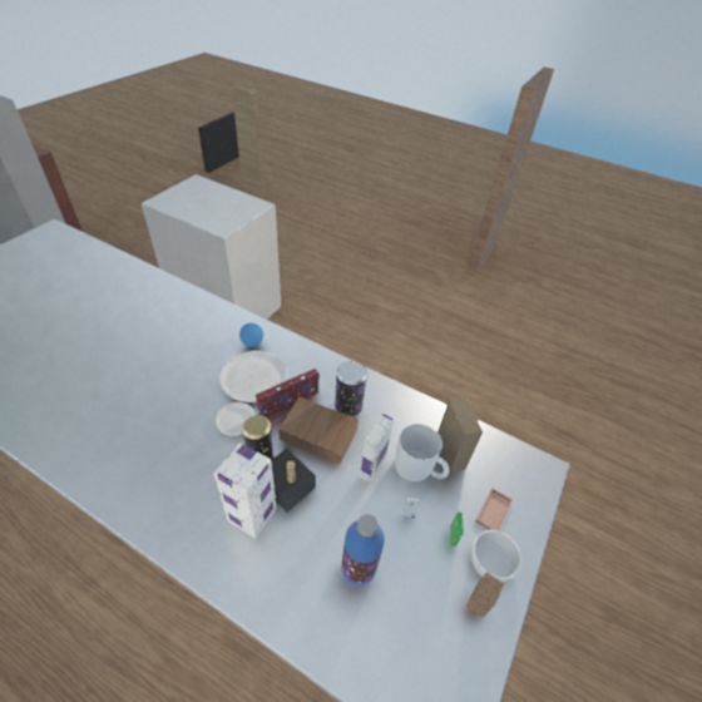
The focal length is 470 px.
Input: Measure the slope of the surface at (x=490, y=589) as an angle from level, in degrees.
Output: 0 deg
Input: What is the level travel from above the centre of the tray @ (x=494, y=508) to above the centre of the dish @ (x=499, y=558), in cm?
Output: 9.8 centimetres
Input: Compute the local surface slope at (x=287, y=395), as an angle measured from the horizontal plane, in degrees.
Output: 89 deg
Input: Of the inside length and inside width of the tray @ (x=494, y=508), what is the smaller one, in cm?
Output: 4.1 centimetres
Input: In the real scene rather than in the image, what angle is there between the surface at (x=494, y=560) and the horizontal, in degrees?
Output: 0 deg
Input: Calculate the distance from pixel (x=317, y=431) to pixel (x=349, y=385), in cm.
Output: 11.8 centimetres
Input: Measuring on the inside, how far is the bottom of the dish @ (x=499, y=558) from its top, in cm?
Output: 3.3 centimetres
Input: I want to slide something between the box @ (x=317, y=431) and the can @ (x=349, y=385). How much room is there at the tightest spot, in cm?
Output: 1.8 centimetres
